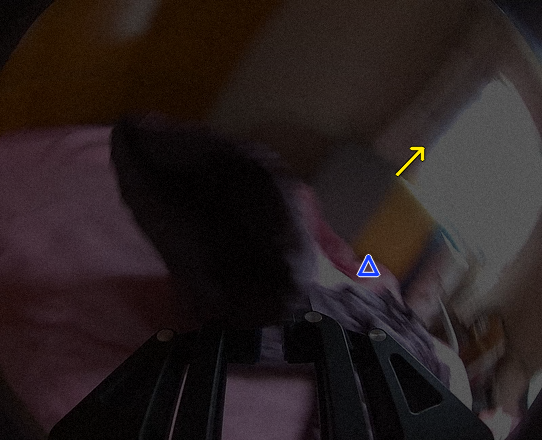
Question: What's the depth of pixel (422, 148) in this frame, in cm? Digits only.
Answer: 92.5

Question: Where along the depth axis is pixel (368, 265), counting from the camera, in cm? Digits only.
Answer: 97.4

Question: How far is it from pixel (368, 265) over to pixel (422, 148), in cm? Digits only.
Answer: 76.5

